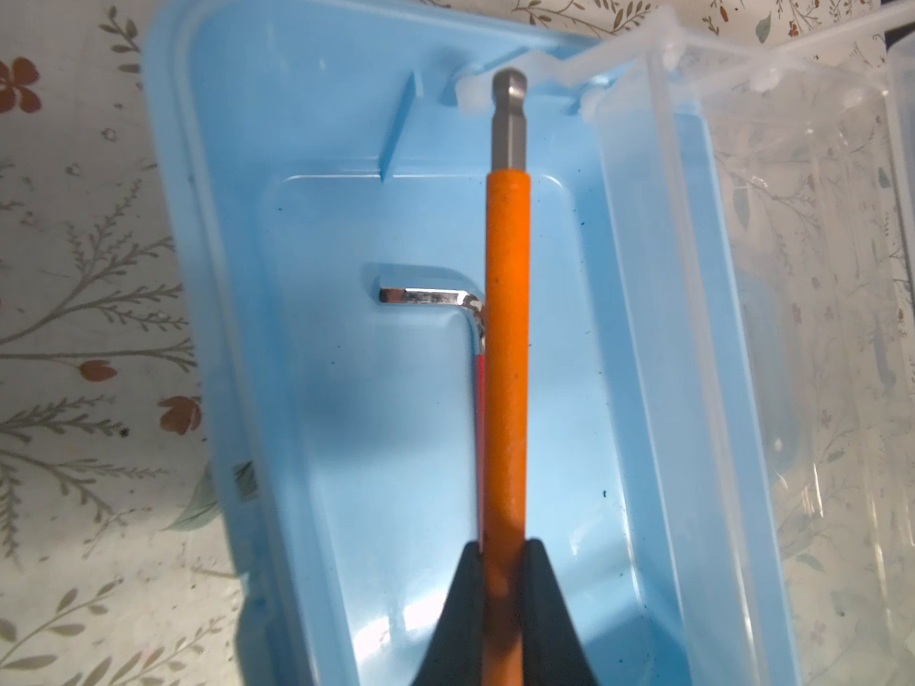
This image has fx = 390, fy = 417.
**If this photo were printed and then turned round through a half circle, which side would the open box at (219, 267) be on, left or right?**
Right

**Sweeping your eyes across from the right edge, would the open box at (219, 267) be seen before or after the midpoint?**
After

